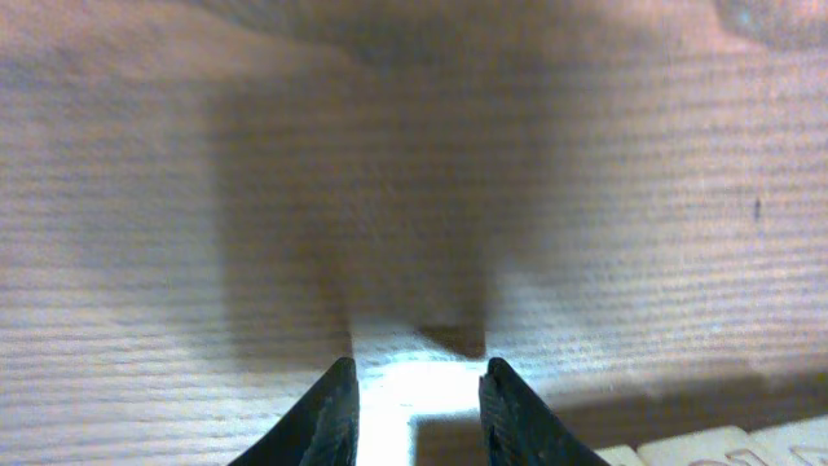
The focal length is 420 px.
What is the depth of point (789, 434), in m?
0.113
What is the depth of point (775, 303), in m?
0.107
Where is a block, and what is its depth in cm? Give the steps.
Pixel: (717, 447)
Opposite edges: (642, 445), (760, 445)
Apparent size = 760 − 642 = 118 px
True size ≈ 3.0 cm
Depth = focal length × true size / apparent size = 420 × 3.0 / 118 = 10.7 cm
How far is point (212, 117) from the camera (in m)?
0.089
